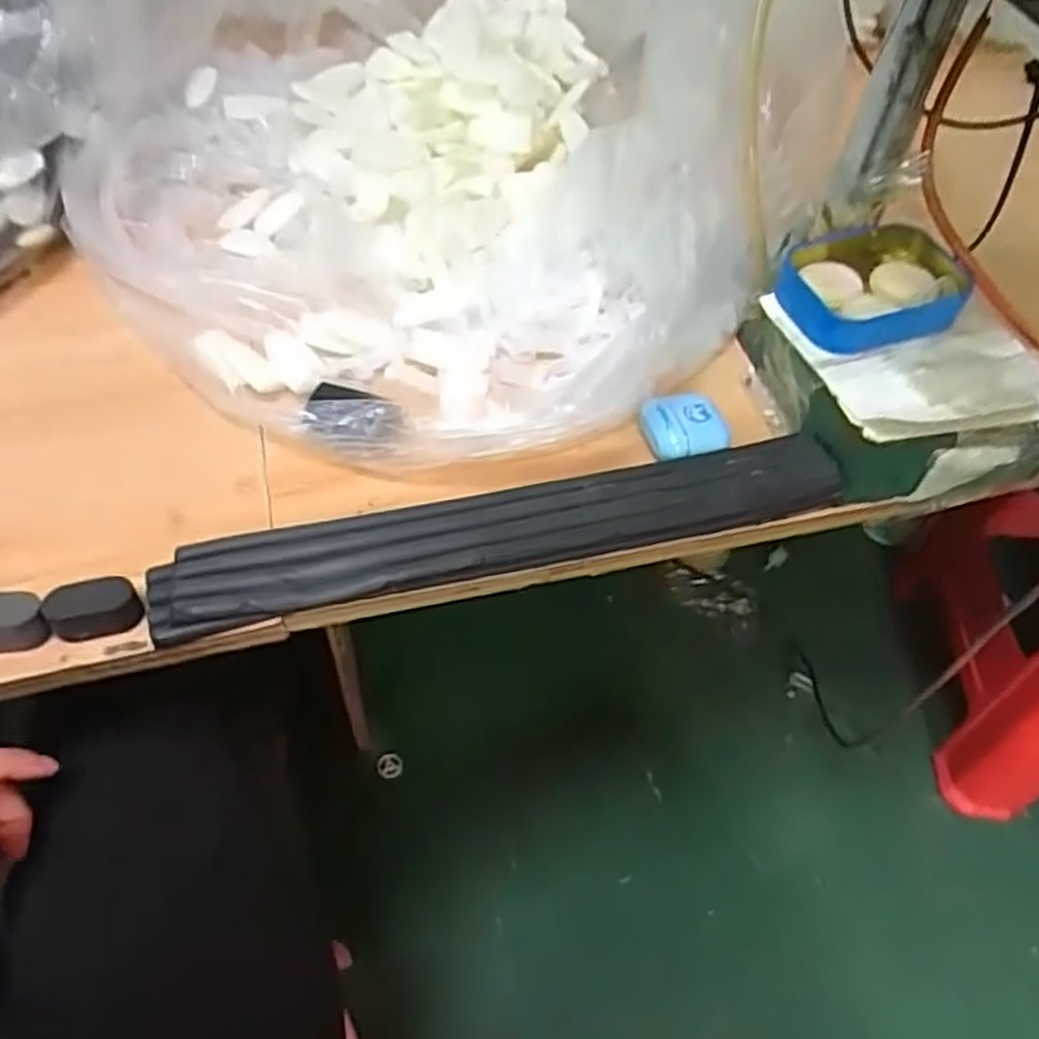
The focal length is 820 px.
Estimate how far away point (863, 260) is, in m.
0.47
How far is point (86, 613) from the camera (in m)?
0.35
